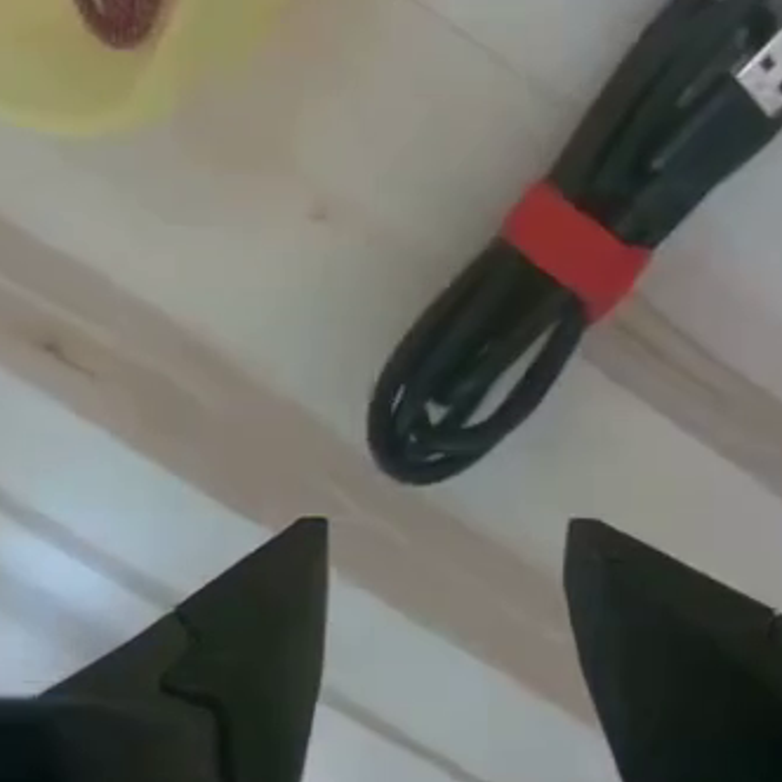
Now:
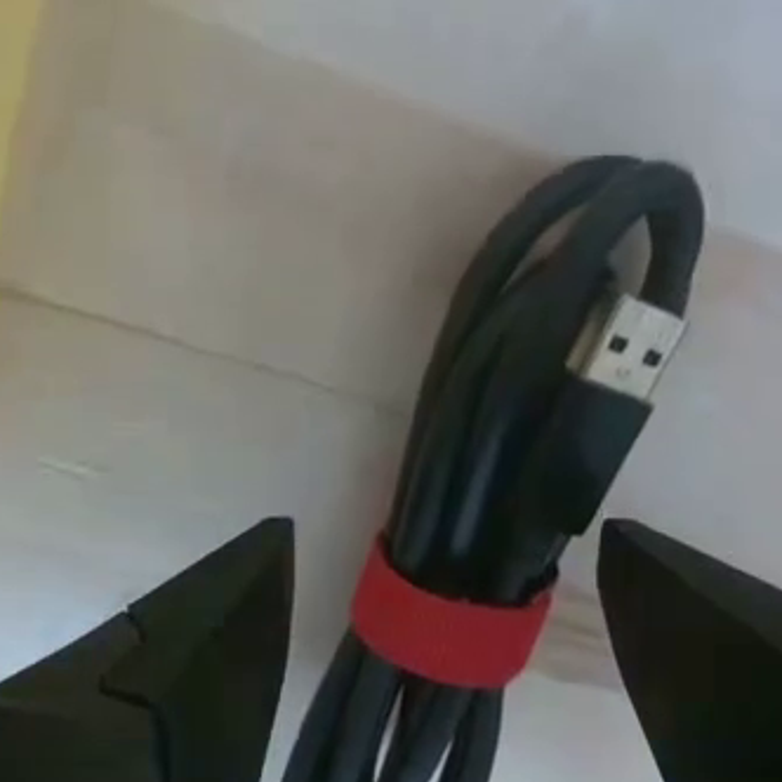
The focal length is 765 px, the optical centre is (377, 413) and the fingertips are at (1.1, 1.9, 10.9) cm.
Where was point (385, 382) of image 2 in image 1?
[571, 83]
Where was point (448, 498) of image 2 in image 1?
[609, 143]
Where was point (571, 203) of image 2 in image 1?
out of view
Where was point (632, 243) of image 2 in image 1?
out of view
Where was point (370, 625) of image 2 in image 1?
[518, 225]
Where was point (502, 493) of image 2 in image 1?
[647, 147]
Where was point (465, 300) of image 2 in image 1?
[657, 26]
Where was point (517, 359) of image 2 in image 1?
[696, 54]
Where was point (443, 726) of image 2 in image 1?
[542, 316]
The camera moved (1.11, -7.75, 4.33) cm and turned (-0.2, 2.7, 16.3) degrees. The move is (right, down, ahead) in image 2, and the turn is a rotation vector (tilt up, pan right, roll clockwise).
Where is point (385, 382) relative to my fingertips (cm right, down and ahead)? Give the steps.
In image 1: (571, 83)
Lens distortion: small
Corrected for the turn = (571, 83) rotated by (0.2, -2.7, -16.3) degrees = (434, 47)
Parallax in y = 47 − 382 = -335 px
Pixels from centre = 47 − 413 = -366 px
Depth = (focal length × move down − pixels from centre × move ahead) ÷ parallax = (765 × (-7.75) − (-366) × 4.33) ÷ (-335) = (-5928.75 − (-1584.78)) ÷ (-335) = -4343.97 ÷ (-335) = 13.0 cm
Right of the camera = (x − centre x) × depth ÷ focal length = (385 − 377) × 13.0 ÷ 765 = 0.1 cm
Down from the camera = (y − centre y) × depth ÷ focal length = (382 − 413) × 13.0 ÷ 765 = -0.5 cm
Offset = (right, down, depth) − fingertips = (0.1, -0.5, 13.0) − (1.1, 1.9, 10.9) = (-1.0, -2.4, 2.1) cm
Between the fingers? no
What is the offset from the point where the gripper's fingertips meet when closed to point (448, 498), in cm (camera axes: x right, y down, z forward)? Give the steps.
In image 1: (609, 143)
Lens distortion: small
Corrected for the turn = (609, 143) rotated by (0.2, -2.7, -16.3) degrees = (487, 94)
Parallax in y = 94 − 498 = -404 px
Pixels from centre = 94 − 413 = -319 px
Depth = (focal length × move down − pixels from centre × move ahead) ÷ parallax = (765 × (-7.75) − (-319) × 4.33) ÷ (-404) = (-5928.75 − (-1381.27)) ÷ (-404) = -4547.48 ÷ (-404) = 11.3 cm
Right of the camera = (x − centre x) × depth ÷ focal length = (448 − 377) × 11.3 ÷ 765 = 1.0 cm
Down from the camera = (y − centre y) × depth ÷ focal length = (498 − 413) × 11.3 ÷ 765 = 1.3 cm
Offset = (right, down, depth) − fingertips = (1.0, 1.3, 11.3) − (1.1, 1.9, 10.9) = (-0.1, -0.6, 0.4) cm
Between the fingers? maybe
